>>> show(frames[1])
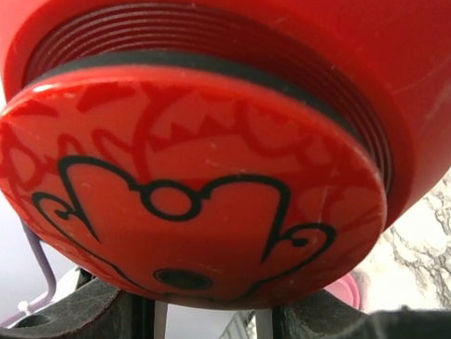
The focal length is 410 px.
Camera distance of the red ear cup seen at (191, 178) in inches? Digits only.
2.5
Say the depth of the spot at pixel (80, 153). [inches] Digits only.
2.5
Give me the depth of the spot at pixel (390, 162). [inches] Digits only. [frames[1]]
2.9
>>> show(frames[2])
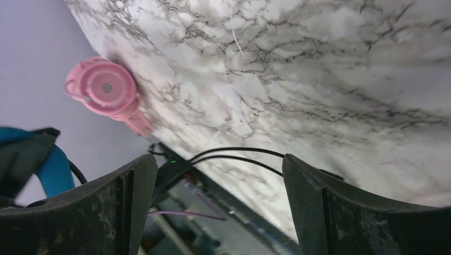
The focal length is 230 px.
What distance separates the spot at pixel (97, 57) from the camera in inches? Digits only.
18.6
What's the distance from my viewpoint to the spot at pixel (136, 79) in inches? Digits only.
18.1
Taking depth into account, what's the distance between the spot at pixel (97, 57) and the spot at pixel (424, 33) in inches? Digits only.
20.6
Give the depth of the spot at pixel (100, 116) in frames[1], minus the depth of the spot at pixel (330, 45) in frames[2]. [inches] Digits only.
-3.1
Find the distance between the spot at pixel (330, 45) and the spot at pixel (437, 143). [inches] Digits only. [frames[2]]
3.1
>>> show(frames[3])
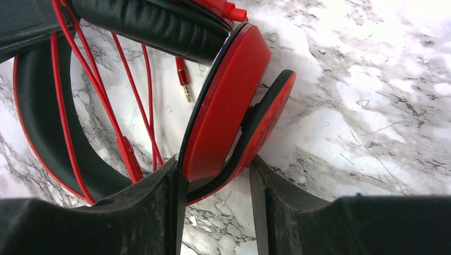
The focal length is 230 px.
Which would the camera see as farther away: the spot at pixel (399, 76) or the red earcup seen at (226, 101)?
spot at pixel (399, 76)
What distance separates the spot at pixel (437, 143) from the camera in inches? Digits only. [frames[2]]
4.9
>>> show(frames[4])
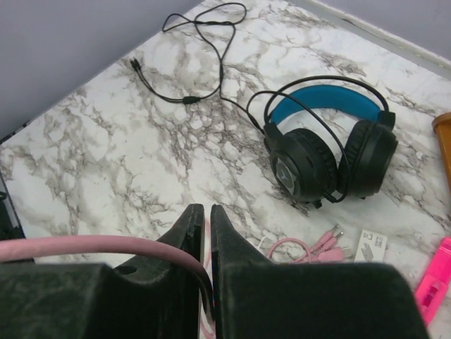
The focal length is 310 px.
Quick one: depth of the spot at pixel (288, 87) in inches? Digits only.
21.9
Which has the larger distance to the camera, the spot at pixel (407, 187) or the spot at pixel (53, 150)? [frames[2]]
spot at pixel (53, 150)
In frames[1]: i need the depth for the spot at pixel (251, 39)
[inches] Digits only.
2.4
